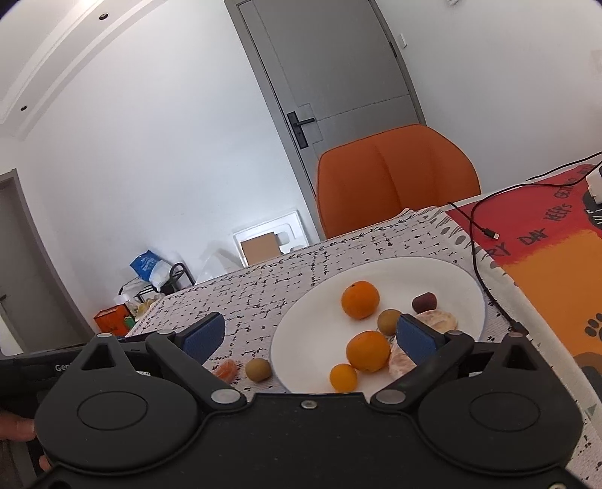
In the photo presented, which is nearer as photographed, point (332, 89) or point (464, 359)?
point (464, 359)

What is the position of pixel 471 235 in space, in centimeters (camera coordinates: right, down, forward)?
(22.6, -1.8, 34.7)

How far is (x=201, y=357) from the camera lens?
0.333 ft

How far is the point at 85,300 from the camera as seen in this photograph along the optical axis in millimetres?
2086

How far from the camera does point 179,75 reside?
144.1 cm

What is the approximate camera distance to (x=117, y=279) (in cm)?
202.7

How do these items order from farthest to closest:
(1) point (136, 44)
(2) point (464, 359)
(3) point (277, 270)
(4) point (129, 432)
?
(1) point (136, 44), (3) point (277, 270), (2) point (464, 359), (4) point (129, 432)

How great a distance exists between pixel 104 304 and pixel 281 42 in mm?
2638

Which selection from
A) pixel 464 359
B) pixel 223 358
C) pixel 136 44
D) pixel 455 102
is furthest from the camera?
pixel 136 44

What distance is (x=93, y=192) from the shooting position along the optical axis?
173.6 cm

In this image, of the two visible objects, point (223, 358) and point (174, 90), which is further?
point (174, 90)

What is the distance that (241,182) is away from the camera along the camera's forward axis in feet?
5.649

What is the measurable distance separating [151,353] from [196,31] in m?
2.038

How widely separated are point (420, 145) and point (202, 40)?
1.578 metres

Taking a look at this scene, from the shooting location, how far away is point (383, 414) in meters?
0.051

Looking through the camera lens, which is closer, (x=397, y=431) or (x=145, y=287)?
(x=397, y=431)

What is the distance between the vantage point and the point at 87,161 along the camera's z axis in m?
1.642

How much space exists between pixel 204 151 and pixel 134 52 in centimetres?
100.9

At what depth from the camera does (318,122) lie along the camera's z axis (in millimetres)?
1558

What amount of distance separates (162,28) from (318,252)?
2004mm

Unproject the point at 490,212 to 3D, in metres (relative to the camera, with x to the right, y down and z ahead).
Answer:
(0.316, -0.062, 0.415)

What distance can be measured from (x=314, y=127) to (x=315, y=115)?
75mm

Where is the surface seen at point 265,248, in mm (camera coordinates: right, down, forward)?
(-287, 3, 1810)
